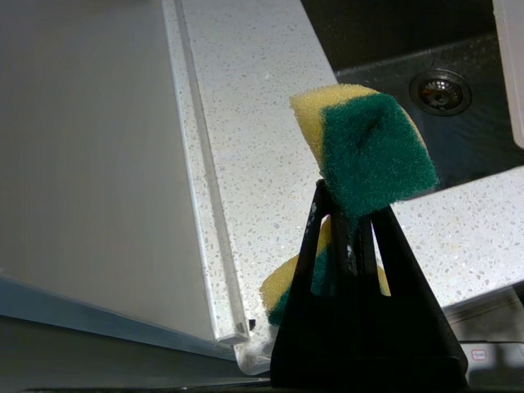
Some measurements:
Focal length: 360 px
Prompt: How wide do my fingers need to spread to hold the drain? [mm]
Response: 118

